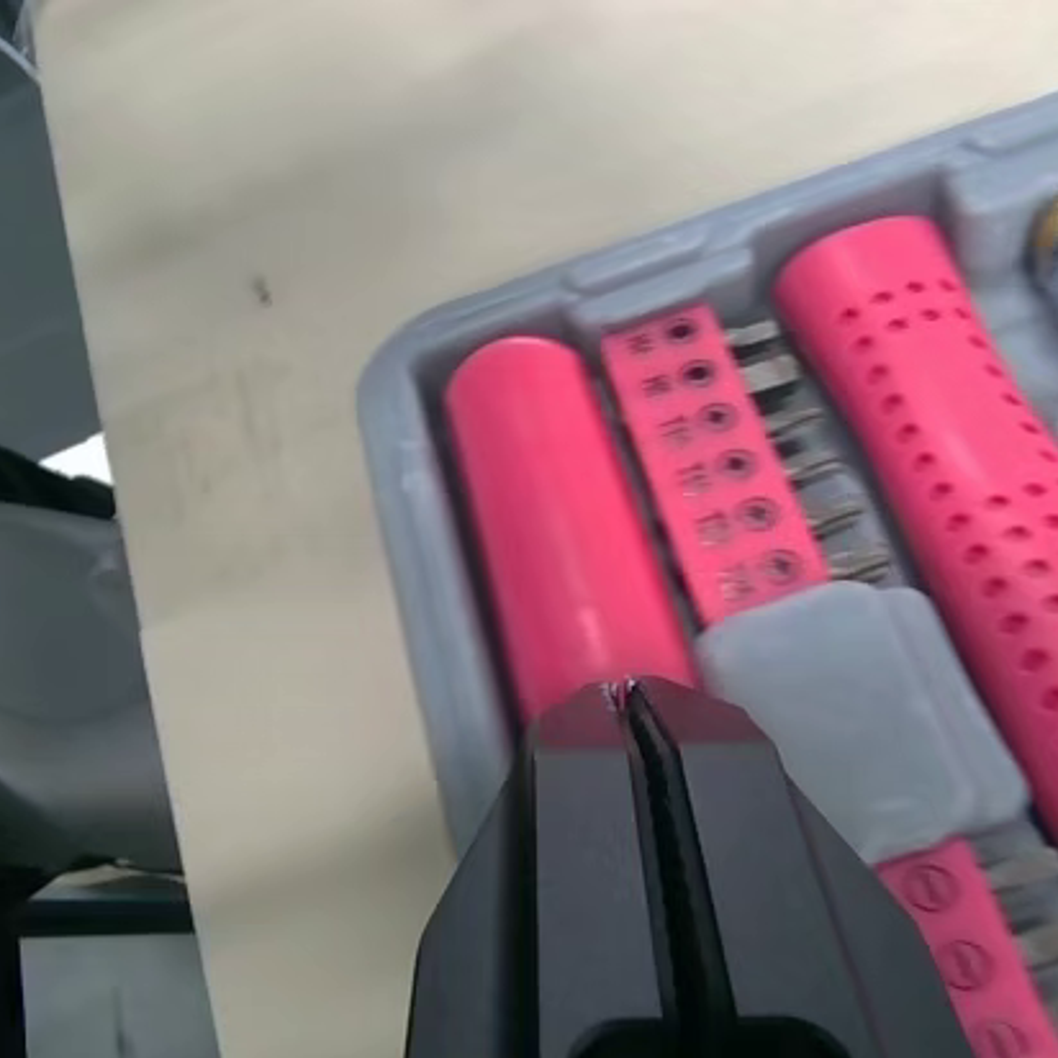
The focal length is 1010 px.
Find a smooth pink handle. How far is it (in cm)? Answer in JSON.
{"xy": [579, 589], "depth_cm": 11.7}
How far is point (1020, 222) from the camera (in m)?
0.139
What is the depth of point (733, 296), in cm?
14.3
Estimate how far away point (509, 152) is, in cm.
19.1
